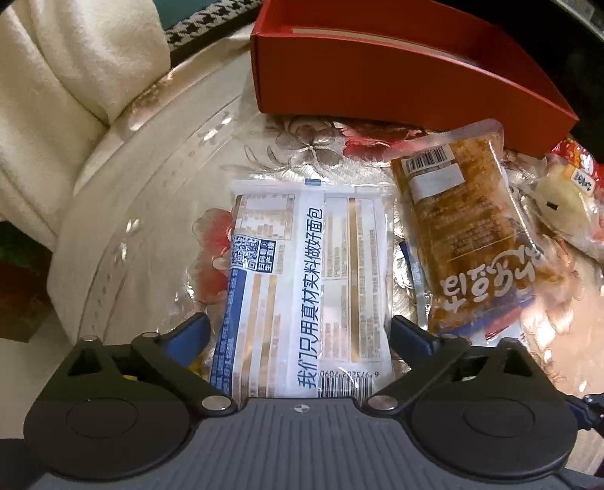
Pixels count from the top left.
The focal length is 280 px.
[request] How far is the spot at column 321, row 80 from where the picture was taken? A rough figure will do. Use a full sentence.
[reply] From the viewpoint of this photo, the spot at column 321, row 80 is 16 centimeters away.
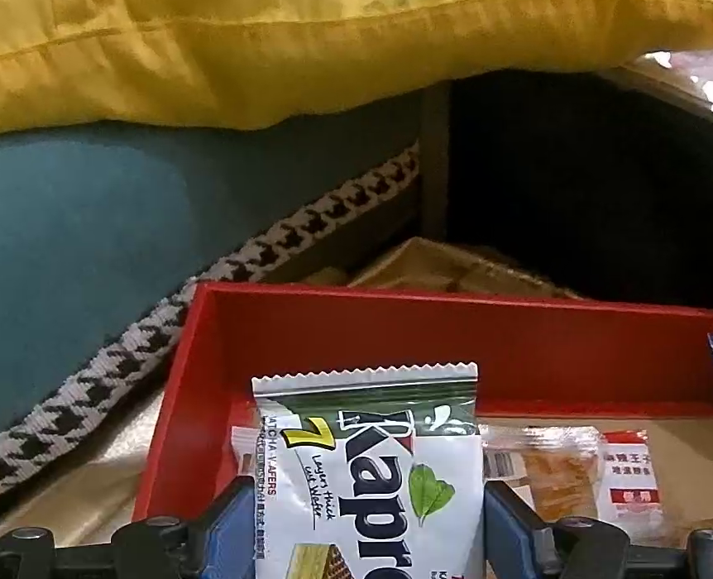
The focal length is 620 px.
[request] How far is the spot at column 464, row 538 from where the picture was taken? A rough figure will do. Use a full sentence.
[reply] From the viewpoint of this photo, the spot at column 464, row 538 is 13 centimeters away.
